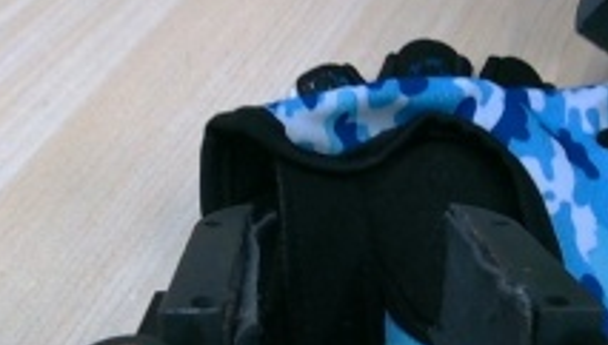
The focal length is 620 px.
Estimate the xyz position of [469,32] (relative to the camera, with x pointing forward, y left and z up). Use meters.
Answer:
(0.198, -0.052, 0.044)

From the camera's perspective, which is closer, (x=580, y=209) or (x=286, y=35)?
(x=580, y=209)

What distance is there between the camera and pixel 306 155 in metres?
0.121

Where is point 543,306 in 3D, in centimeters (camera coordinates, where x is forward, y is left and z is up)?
(7.1, -2.8, -1.6)

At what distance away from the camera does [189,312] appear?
7.2cm

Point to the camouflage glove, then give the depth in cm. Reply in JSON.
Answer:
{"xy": [566, 169], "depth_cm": 14.0}

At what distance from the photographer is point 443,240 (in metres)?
0.120

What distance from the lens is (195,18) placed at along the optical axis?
0.204m

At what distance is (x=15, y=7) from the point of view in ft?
0.680

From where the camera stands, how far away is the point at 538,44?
0.195 m

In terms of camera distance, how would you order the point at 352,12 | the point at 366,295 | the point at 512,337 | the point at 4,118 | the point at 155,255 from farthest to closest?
the point at 352,12, the point at 4,118, the point at 155,255, the point at 366,295, the point at 512,337

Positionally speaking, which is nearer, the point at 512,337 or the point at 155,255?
the point at 512,337

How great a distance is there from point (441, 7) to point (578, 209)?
3.74 inches

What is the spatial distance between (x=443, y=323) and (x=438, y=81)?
0.209 feet

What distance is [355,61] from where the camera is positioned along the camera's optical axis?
0.633 ft

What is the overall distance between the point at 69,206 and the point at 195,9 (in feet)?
0.258

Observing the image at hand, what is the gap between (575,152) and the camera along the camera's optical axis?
14.3 centimetres

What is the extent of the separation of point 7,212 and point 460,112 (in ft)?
0.395
